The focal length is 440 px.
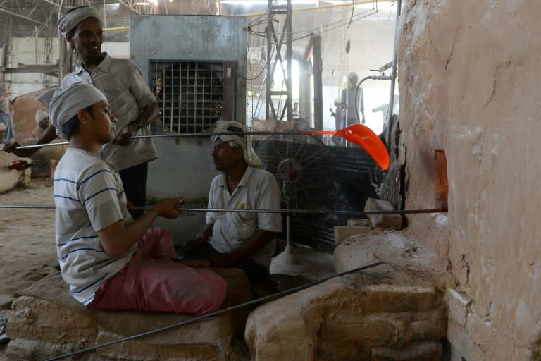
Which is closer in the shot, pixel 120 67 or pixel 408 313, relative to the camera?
pixel 408 313

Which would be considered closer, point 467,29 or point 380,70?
point 467,29

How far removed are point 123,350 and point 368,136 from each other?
166 centimetres

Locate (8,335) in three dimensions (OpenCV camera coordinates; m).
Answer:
(-1.37, 0.81, 2.28)

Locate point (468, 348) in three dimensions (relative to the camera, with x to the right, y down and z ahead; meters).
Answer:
(0.82, 0.69, 1.81)

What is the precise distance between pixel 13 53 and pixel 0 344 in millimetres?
21802

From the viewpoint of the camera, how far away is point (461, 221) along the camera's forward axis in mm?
1886

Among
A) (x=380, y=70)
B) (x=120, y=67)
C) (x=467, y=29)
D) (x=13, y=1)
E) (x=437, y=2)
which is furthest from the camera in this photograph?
(x=13, y=1)

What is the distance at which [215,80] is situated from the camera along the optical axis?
4734 mm

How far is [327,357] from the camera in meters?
2.05

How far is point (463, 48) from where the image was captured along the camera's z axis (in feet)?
6.06

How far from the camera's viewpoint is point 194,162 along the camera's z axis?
4.86m

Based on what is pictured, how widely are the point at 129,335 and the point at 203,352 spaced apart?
0.38m

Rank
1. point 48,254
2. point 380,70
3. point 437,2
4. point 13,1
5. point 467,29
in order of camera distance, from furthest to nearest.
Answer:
point 13,1 → point 380,70 → point 48,254 → point 437,2 → point 467,29

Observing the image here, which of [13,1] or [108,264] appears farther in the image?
[13,1]

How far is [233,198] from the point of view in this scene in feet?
11.5

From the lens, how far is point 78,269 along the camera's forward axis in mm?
2064

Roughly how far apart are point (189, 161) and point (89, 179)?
289cm

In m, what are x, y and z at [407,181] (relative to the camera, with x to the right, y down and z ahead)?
(0.90, 0.01, 2.86)

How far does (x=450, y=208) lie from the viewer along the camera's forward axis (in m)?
2.02

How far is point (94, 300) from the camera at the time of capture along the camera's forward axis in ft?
7.00

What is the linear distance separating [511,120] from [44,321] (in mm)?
2298

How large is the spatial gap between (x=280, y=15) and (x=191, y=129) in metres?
18.8
